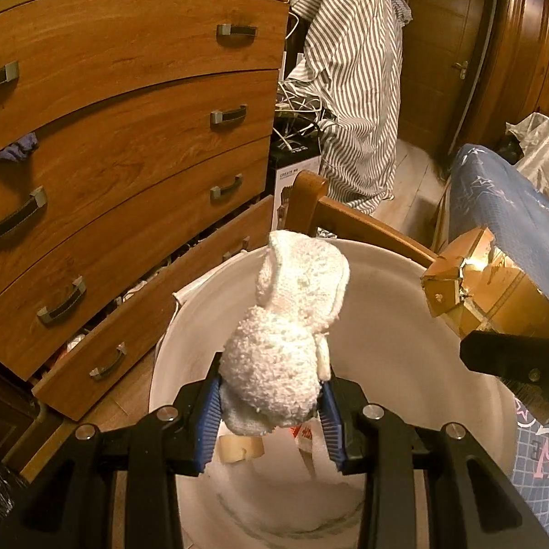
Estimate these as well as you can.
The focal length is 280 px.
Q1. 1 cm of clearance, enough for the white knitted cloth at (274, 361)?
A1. no

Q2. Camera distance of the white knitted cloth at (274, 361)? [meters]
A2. approx. 0.084 m

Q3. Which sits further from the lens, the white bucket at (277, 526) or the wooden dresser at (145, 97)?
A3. the wooden dresser

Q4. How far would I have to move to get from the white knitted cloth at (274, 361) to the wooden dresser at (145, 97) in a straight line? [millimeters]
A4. approx. 421 mm

